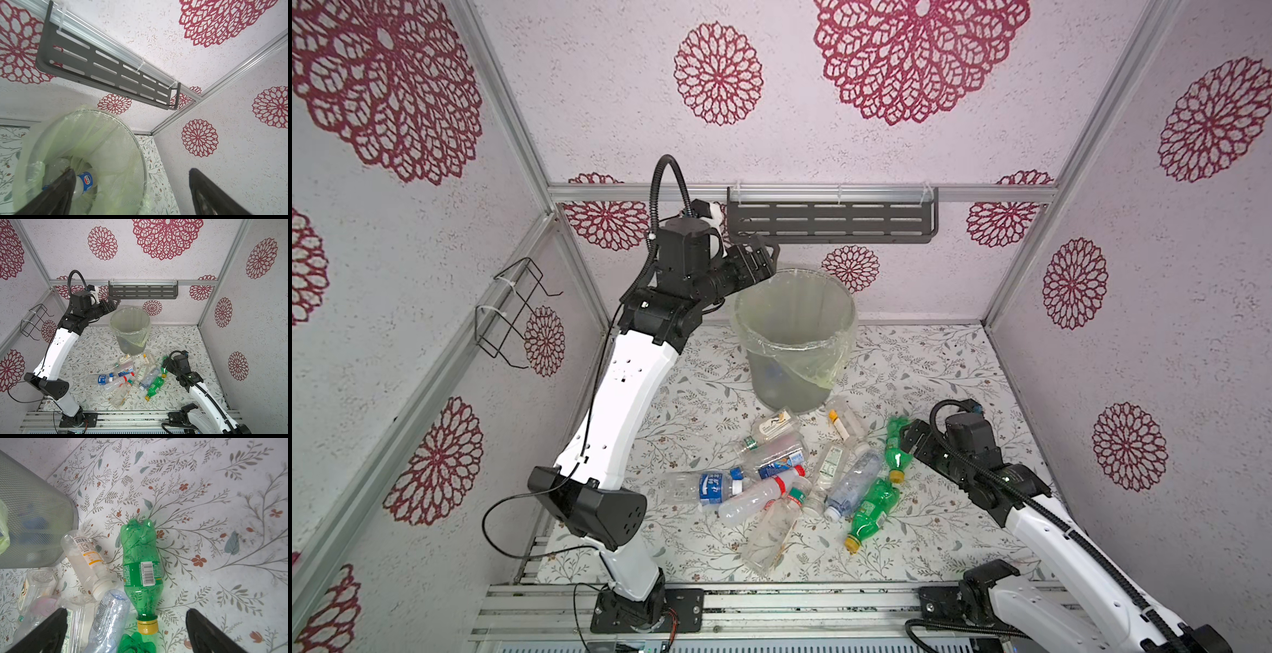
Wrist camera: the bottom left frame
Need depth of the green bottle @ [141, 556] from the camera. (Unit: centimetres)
The depth is 18.0 centimetres.
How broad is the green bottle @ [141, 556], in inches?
I'd put it at 2.3 inches.
